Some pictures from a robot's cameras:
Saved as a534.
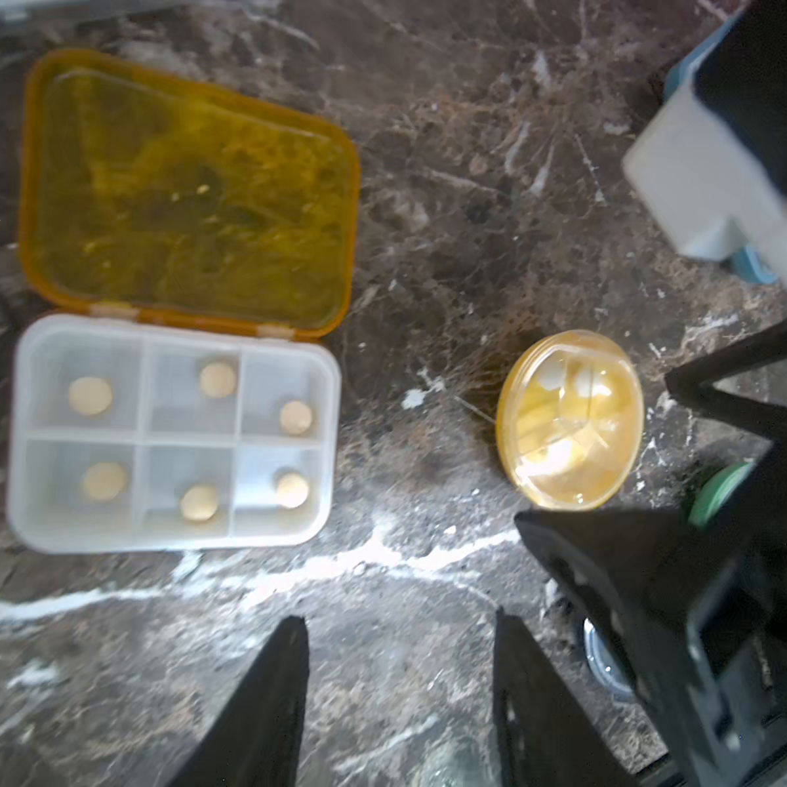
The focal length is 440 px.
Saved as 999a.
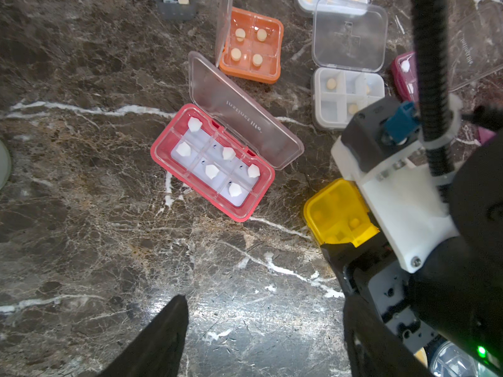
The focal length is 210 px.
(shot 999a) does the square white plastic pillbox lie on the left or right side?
right
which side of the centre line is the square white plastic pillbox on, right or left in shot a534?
left
